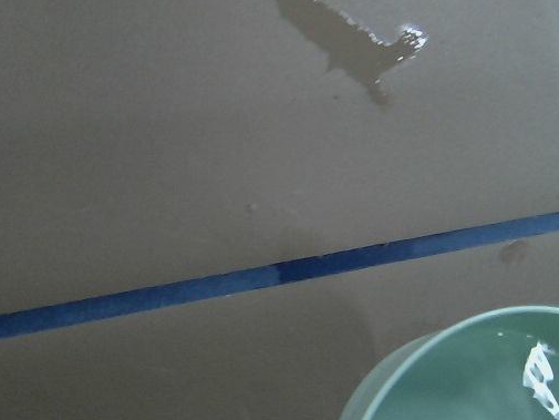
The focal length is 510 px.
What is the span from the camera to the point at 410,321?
0.244m

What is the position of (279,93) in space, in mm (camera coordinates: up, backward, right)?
(55, -249, 0)

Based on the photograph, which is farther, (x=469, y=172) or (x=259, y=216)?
(x=469, y=172)

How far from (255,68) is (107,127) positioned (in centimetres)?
7.3

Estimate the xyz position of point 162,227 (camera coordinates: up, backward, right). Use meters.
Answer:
(-0.008, -0.229, -0.052)

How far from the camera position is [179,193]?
23.3cm

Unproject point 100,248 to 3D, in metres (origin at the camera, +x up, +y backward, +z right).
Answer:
(-0.017, -0.223, -0.077)

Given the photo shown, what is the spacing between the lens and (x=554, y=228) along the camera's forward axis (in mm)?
267

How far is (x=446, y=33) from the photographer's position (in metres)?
0.271

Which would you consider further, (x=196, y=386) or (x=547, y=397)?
(x=196, y=386)

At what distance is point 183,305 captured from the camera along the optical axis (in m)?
0.226

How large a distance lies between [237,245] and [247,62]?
8.7cm

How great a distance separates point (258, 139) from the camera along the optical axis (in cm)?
24.3

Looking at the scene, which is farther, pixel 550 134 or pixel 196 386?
pixel 550 134

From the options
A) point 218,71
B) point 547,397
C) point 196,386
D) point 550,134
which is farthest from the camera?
point 550,134

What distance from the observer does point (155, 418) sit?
0.217 meters

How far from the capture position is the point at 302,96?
251 mm

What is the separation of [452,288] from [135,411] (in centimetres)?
15.7

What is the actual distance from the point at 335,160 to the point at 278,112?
3.6cm

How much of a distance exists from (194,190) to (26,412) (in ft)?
0.375

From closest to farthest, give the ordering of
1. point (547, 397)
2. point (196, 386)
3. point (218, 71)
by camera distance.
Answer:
point (547, 397)
point (196, 386)
point (218, 71)

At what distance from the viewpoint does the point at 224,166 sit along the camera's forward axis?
0.238 metres

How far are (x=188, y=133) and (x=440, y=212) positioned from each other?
128 mm
